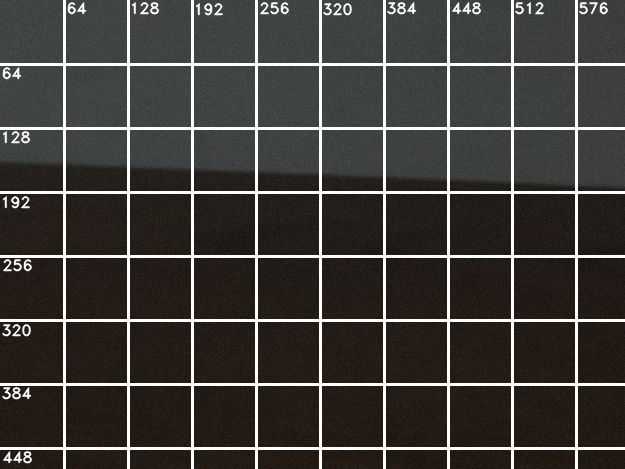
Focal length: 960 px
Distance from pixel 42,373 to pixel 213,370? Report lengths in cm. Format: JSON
{"value_cm": 7.4}
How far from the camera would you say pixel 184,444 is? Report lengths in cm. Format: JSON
{"value_cm": 37.5}
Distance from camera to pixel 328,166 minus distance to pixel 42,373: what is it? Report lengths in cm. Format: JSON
{"value_cm": 19.2}
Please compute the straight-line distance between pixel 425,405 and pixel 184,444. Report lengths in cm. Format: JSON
{"value_cm": 10.4}
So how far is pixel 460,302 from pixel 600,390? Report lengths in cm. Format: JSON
{"value_cm": 8.9}
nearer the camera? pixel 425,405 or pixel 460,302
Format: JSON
{"value": "pixel 425,405"}
